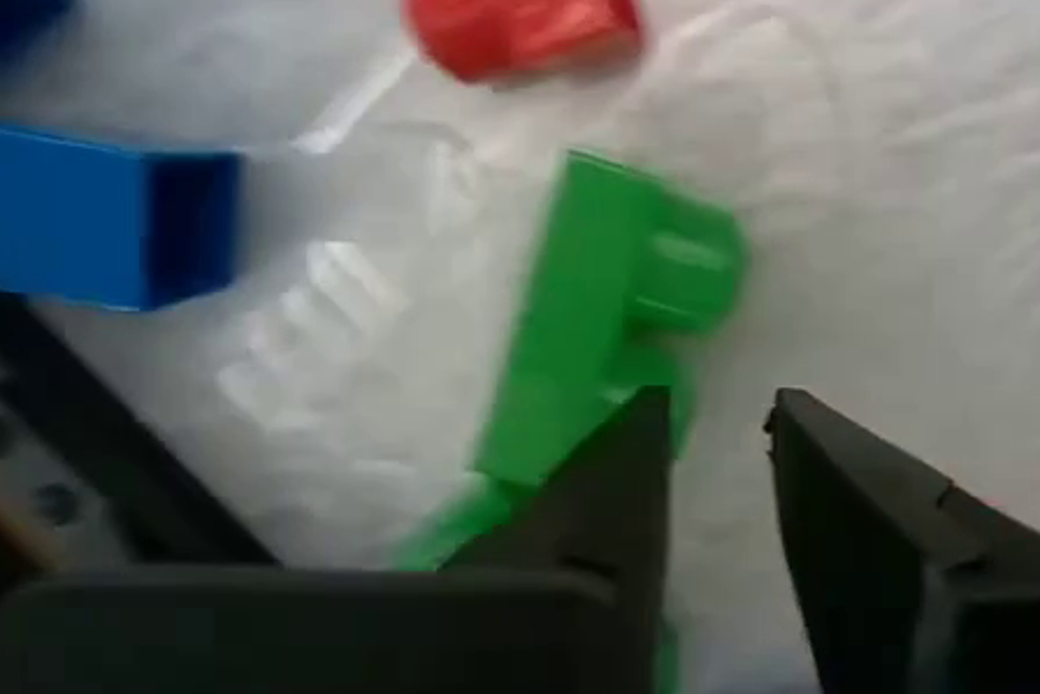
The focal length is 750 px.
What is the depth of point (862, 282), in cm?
16.6
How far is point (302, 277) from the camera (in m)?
0.178
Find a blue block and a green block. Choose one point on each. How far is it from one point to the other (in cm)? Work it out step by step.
Blue block: at (94, 223), depth ≈ 15.0 cm
Green block: at (639, 263), depth ≈ 13.7 cm
Gap in the image plane ≈ 11.0 cm
Depth gap = 15.0 − 13.7 = 1.3 cm
Distance = √(gap in the image plane² + depth gap²) = √(11.0² + 1.3²) = 11.1 cm
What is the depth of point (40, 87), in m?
0.173
